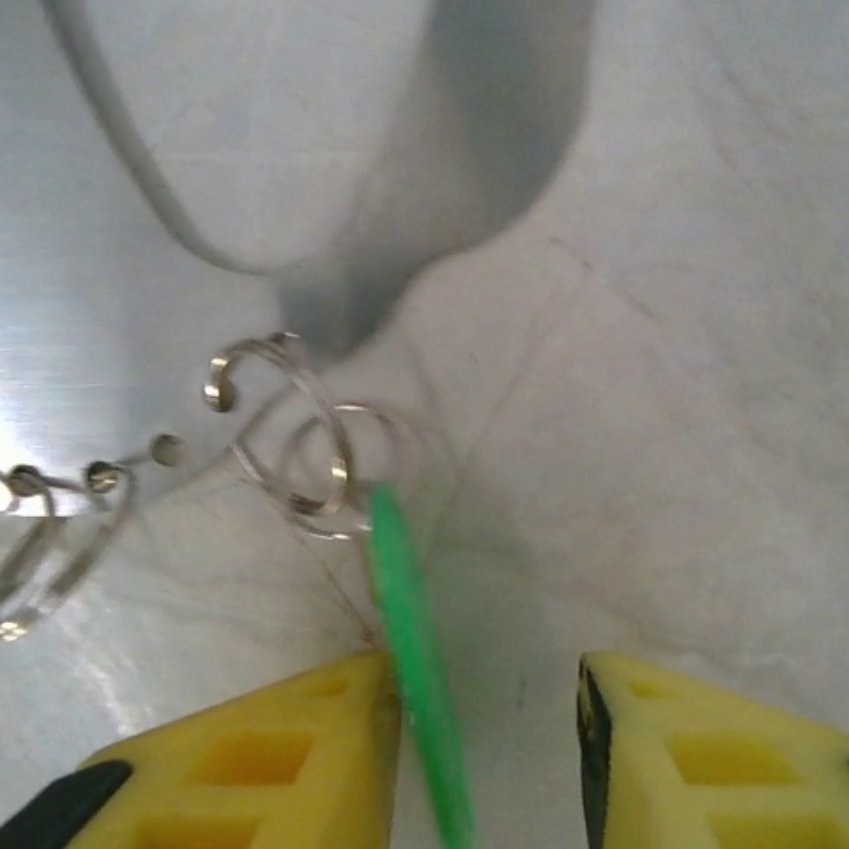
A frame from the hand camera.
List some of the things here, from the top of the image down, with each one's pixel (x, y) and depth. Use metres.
silver metal ring: [220, 393], 0.090 m
silver metal ring: [395, 428], 0.092 m

